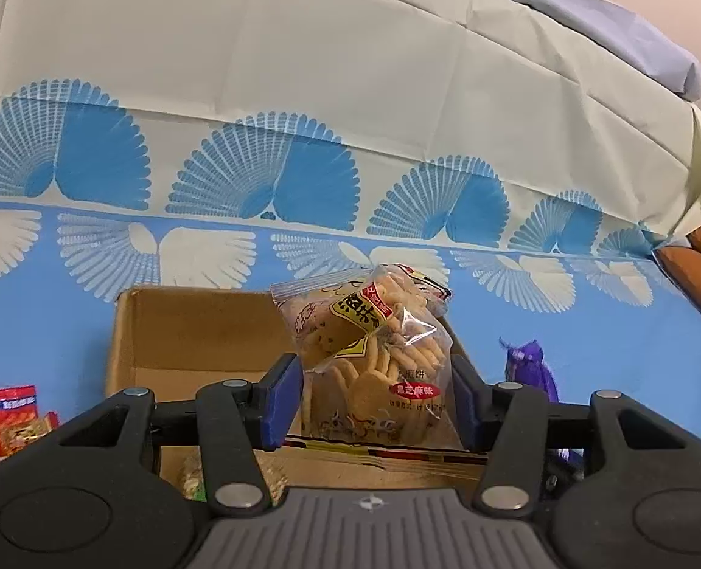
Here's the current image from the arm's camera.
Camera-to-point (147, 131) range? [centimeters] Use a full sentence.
The z-distance from the camera to point (147, 131) is 50.5 centimetres.

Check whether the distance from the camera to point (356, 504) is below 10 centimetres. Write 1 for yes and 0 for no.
1

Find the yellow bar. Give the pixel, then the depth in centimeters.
I don't see any yellow bar in this image.

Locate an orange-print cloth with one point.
This photo doesn't show any orange-print cloth.

